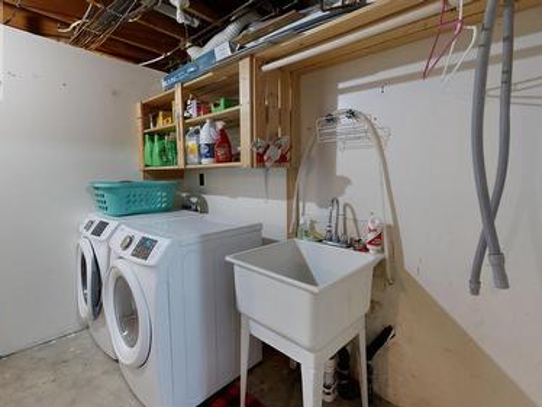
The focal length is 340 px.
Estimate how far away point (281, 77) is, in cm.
183.5
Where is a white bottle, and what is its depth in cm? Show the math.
Pixel: (207, 142)
Opposite edges: (206, 162), (209, 119)
Apparent size = √((209 - 206)² + (162 - 119)²) = 43 px
Physical size ≈ 26.0 cm
Depth = focal length × physical size / apparent size = 340 × 26.0 / 43 = 205.6 cm
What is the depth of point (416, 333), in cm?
162.5
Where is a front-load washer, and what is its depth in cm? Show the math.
Pixel: (177, 307)
Opposite edges: (171, 406), (181, 219)
Apparent size = √((181 - 171)² + (406 - 219)²) = 187 px
Physical size ≈ 93.1 cm
Depth = focal length × physical size / apparent size = 340 × 93.1 / 187 = 169.3 cm
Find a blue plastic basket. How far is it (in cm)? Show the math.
Pixel: (134, 197)
Opposite edges: (94, 199), (174, 194)
Apparent size = √((174 - 94)² + (199 - 194)²) = 80 px
Physical size ≈ 53.7 cm
Depth = focal length × physical size / apparent size = 340 × 53.7 / 80 = 228.2 cm
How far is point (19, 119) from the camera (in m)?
2.130
